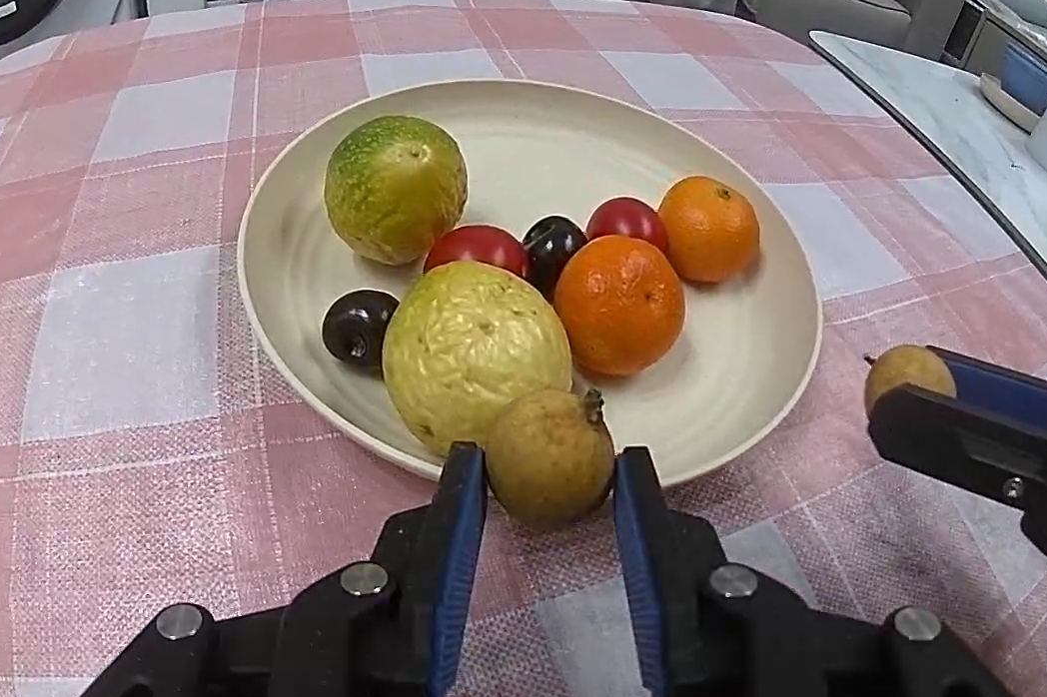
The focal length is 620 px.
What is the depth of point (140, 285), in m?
0.18
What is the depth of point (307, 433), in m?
0.16
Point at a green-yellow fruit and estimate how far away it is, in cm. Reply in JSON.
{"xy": [397, 190], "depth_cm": 17.3}
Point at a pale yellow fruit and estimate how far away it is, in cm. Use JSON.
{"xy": [477, 352], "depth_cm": 13.3}
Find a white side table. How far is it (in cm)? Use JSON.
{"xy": [1016, 158], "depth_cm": 70.1}
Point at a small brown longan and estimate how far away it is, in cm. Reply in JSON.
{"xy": [551, 459], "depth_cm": 11.1}
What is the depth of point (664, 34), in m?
0.42
